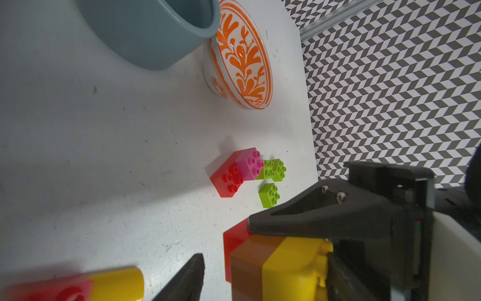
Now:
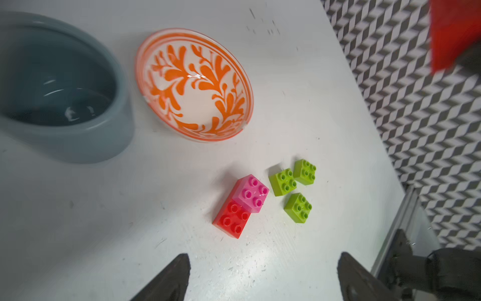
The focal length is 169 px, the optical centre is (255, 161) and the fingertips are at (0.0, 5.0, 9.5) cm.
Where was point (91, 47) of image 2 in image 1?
out of view
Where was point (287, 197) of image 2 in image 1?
[262, 184]
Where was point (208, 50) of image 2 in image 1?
[252, 38]
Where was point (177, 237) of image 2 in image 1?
[180, 175]
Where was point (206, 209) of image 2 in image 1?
[208, 162]
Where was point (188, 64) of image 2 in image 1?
[232, 37]
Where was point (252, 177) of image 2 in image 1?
[256, 150]
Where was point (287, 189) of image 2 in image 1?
[267, 175]
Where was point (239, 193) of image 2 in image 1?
[246, 157]
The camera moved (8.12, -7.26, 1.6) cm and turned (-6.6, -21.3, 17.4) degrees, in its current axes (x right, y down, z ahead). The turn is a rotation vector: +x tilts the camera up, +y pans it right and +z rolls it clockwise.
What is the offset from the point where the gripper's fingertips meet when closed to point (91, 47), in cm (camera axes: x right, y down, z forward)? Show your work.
Match in image 1: out of view, so can't triangulate
Estimated depth ≈ 12.1 cm
Right of the camera ≈ -11.8 cm
Down from the camera ≈ -7.7 cm
From the fingertips = (right, down, depth) - fingertips = (-11.8, -7.7, 12.1) - (0.0, 5.0, 9.5) = (-11.8, -12.7, 2.6) cm
Between the fingers? no
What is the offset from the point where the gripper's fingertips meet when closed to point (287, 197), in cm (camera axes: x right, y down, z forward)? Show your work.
Match in image 1: (262, 184)
Lens distortion: small
Corrected for the turn = (262, 184) rotated by (6.6, 21.3, -17.4) degrees = (332, 152)
Parallax in x = 332 - 287 = 45 px
Pixels from centre = 332 - 255 = 77 px
Depth = (focal length · move right - pixels from centre · move ahead) / parallax = (169 · 8.12 - 77 · 1.6) / 45 = (1372.28 - 123.2) / 45 = 1249.08 / 45 = 27.8 cm
Right of the camera ≈ 5.3 cm
Down from the camera ≈ 5.4 cm
From the fingertips = (right, down, depth) - fingertips = (5.3, 5.4, 27.8) - (0.0, 5.0, 9.5) = (5.3, 0.4, 18.3) cm
Between the fingers? no
